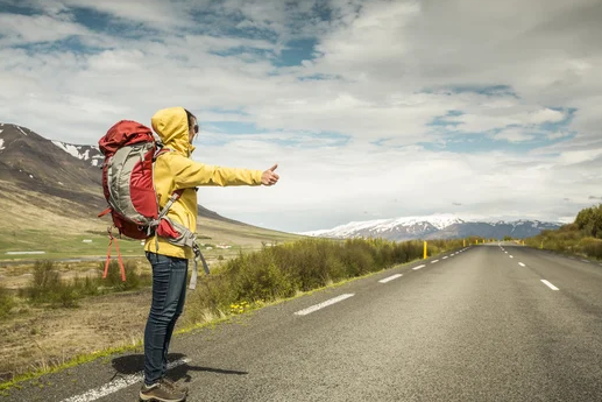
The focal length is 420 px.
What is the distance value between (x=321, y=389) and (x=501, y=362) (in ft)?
6.34

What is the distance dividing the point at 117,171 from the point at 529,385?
3.65 m

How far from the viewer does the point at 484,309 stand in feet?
23.4

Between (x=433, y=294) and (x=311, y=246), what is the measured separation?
5.94m

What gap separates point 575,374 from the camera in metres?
3.80

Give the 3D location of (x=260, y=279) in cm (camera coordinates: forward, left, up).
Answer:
(1026, 100, -190)

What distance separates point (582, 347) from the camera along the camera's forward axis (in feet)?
15.5

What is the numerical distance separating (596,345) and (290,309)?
4.04 meters

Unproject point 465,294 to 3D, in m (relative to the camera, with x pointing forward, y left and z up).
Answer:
(8.95, -3.43, -1.95)

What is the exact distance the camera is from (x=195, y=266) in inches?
135

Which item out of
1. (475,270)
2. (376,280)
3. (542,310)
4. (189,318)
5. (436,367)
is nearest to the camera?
(436,367)

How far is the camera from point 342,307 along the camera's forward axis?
7.14m

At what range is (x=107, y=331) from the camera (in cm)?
1220

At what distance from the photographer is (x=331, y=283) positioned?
11.7 meters

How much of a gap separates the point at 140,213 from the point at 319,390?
6.31ft

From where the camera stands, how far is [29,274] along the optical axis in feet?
112

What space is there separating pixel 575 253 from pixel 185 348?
35.2 metres

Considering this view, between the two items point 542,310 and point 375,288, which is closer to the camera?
point 542,310

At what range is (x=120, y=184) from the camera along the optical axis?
2.98m

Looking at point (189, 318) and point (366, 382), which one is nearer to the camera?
point (366, 382)

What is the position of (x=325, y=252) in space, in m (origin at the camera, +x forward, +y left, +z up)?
(14.57, -0.83, -1.77)

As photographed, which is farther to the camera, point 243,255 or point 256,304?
point 243,255

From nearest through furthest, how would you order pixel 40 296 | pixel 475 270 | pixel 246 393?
1. pixel 246 393
2. pixel 475 270
3. pixel 40 296
